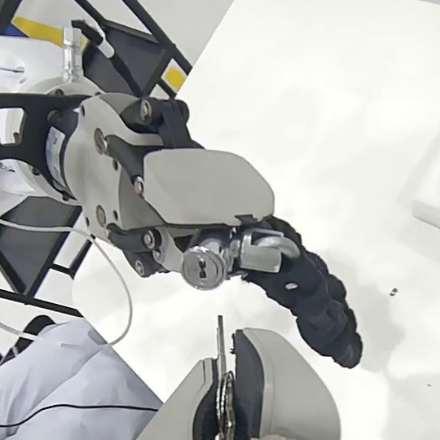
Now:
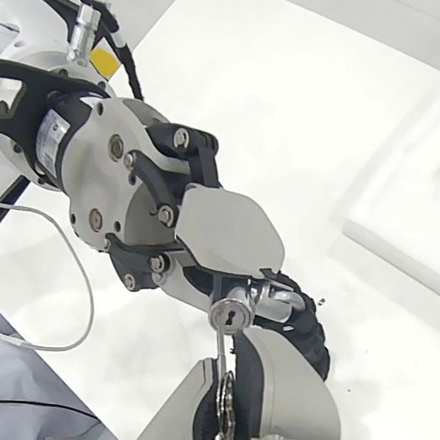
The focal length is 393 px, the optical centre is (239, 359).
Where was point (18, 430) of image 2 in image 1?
[116, 432]
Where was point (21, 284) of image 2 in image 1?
[111, 300]
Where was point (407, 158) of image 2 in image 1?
out of view
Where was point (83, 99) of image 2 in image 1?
moved
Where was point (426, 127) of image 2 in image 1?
out of view
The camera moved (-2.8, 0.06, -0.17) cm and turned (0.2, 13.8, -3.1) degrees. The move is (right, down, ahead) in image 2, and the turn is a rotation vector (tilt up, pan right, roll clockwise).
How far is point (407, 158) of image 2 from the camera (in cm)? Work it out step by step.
In image 1: out of view, so can't triangulate
Estimated depth ≈ 41.6 cm
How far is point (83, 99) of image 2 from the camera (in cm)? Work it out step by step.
In image 1: it moved, so can't triangulate
Estimated depth ≈ 20.8 cm
